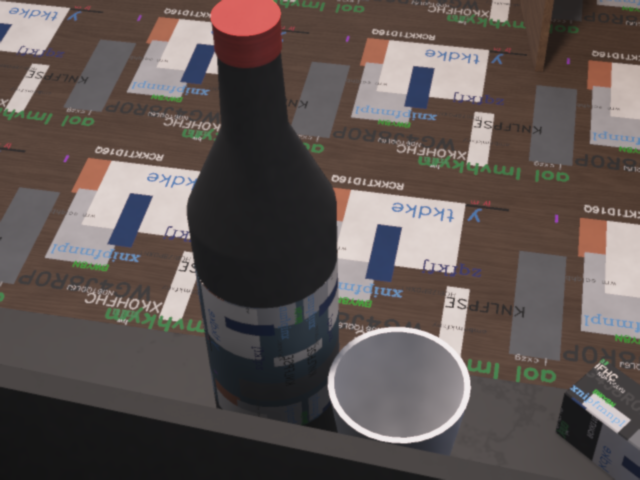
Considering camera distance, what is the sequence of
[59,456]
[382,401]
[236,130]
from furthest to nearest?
1. [382,401]
2. [59,456]
3. [236,130]

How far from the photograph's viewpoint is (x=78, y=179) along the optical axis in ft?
5.93

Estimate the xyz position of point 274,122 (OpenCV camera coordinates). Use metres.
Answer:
(-0.021, -0.054, 0.509)

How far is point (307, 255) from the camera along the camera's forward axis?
0.55 m

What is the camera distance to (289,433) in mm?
548

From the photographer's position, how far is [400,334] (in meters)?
0.62

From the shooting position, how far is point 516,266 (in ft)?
5.43

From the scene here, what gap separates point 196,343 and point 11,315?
0.429ft

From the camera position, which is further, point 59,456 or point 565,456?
point 565,456

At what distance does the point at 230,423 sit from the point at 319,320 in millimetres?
75

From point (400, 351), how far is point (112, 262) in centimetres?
111.4

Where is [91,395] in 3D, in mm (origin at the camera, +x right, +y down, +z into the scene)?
(-116, 79, 566)

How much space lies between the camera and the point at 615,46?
6.616ft

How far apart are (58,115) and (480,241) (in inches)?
29.87

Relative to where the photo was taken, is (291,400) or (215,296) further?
(291,400)

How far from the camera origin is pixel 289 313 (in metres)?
0.57

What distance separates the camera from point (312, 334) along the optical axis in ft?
1.95
